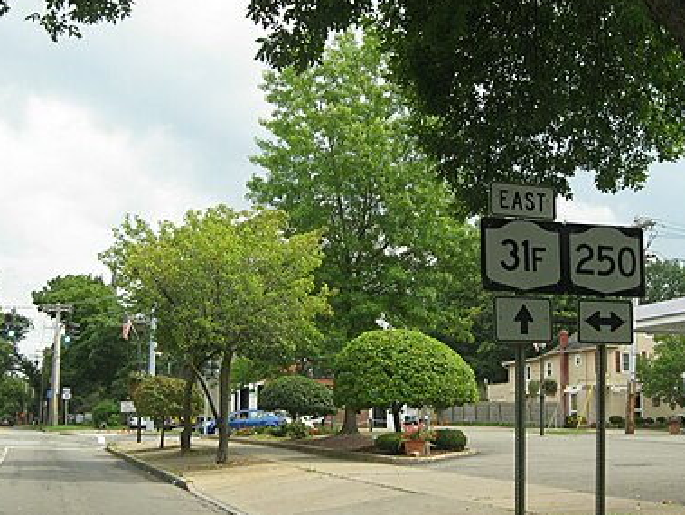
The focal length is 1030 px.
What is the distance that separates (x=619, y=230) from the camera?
380 inches

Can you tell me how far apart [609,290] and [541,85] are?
2495mm

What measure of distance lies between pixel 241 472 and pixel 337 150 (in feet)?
35.9

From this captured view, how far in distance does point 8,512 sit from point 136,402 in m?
17.5

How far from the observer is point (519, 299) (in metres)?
9.56

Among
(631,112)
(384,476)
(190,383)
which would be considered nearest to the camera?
(631,112)

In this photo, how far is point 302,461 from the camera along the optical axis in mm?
25105

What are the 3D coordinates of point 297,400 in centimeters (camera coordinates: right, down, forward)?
(-159, 502, 3676)

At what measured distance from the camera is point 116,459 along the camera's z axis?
33.0 metres

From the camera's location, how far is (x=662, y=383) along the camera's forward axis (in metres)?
53.1

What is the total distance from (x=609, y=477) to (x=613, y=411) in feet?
161

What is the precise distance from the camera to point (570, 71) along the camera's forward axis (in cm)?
1107

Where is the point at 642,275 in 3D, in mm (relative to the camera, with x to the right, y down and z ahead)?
(2771, 166, 9523)

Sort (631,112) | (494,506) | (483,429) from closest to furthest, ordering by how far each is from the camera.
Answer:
1. (631,112)
2. (494,506)
3. (483,429)

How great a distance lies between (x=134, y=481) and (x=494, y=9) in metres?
15.9

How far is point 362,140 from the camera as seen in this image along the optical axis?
30.2 m

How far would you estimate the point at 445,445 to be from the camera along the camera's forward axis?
25.4 m

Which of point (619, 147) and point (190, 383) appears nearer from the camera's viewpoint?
point (619, 147)

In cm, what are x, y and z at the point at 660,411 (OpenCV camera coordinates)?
(1951, 941, 6361)

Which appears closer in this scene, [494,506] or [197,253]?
[494,506]

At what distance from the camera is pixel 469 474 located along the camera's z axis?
65.3 feet

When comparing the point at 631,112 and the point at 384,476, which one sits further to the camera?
the point at 384,476

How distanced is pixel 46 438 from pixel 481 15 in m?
47.7
